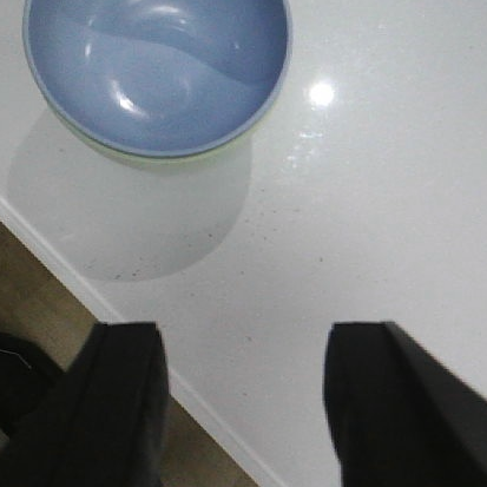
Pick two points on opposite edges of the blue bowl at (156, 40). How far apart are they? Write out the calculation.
Real size ≈ 12.6 cm
Edges: (26, 49), (287, 49)
Size in pixels = 287 − 26 = 261 px
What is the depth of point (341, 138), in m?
0.347
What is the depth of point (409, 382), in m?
0.088
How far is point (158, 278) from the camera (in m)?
0.315
